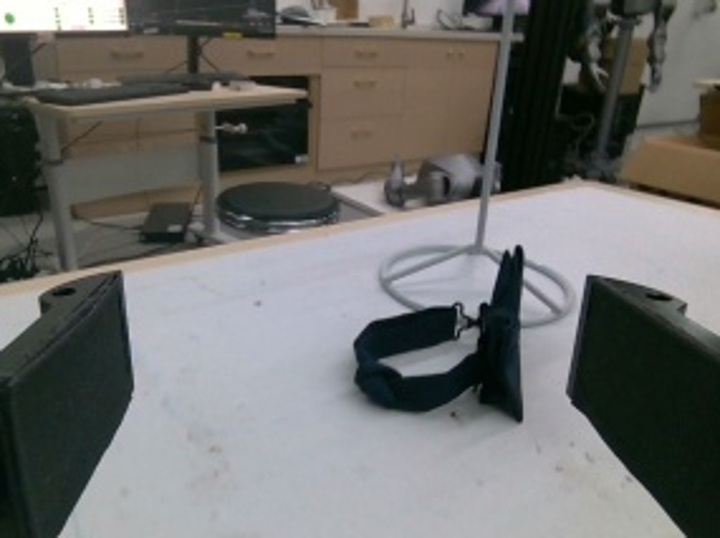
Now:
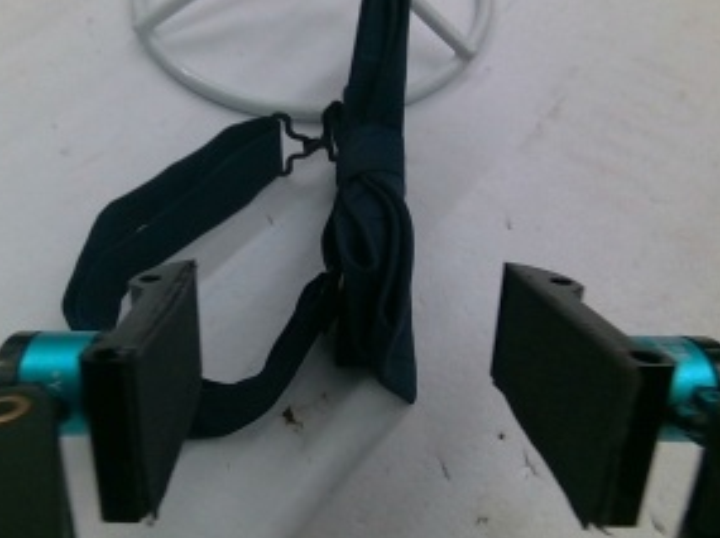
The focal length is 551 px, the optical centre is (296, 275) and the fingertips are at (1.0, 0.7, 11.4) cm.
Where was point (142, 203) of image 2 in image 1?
[387, 322]
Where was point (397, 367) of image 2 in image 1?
[513, 399]
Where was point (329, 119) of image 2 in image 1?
[482, 310]
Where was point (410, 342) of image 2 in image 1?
[520, 393]
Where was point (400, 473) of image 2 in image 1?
[512, 444]
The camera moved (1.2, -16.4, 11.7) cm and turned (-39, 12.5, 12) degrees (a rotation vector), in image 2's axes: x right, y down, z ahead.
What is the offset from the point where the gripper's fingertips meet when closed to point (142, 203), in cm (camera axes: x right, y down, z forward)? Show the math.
Same point in image 1: (387, 322)
Lens distortion: small
Corrected for the turn = (387, 322) rotated by (39, -12.5, -12) degrees = (231, -106)
Disparity in y = -106 - 203 = -309 px
Pixels from centre = -106 - 275 = -381 px
Depth = (focal length * move down - pixels from centre * move ahead) / disparity = (551 * (-16.4) - (-381) * 11.7) / (-309) = (-9036.4 - (-4457.7)) / (-309) = -4578.7 / (-309) = 14.8 cm
Right of the camera = (x - centre x) * depth / focal length = (142 - 296) * 14.8 / 551 = -4.1 cm
Down from the camera = (y - centre y) * depth / focal length = (203 - 275) * 14.8 / 551 = -1.9 cm
Offset = (right, down, depth) - fingertips = (-4.1, -1.9, 14.8) - (1.0, 0.7, 11.4) = (-5.1, -2.6, 3.4) cm
Would the fingertips close on that exact spot? no
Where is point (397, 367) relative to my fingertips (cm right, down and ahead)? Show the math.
Same point in image 1: (513, 399)
Lens distortion: small
Corrected for the turn = (513, 399) rotated by (39, -12.5, -12) degrees = (375, -32)
Disparity in y = -32 - 367 = -399 px
Pixels from centre = -32 - 275 = -307 px
Depth = (focal length * move down - pixels from centre * move ahead) / disparity = (551 * (-16.4) - (-307) * 11.7) / (-399) = (-9036.4 - (-3591.9)) / (-399) = -5444.5 / (-399) = 13.6 cm
Right of the camera = (x - centre x) * depth / focal length = (397 - 296) * 13.6 / 551 = 2.5 cm
Down from the camera = (y - centre y) * depth / focal length = (367 - 275) * 13.6 / 551 = 2.3 cm
Offset = (right, down, depth) - fingertips = (2.5, 2.3, 13.6) - (1.0, 0.7, 11.4) = (1.5, 1.6, 2.2) cm
Would the fingertips close on that exact spot? no
